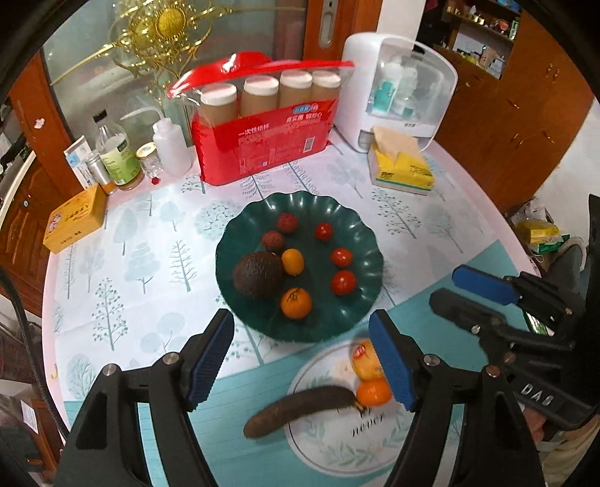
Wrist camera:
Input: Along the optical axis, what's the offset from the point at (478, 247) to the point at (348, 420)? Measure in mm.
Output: -155
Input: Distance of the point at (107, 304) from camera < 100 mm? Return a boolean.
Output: False
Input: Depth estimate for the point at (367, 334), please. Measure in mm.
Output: 297
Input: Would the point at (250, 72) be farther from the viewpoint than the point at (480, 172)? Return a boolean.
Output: False
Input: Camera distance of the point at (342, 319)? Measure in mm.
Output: 290
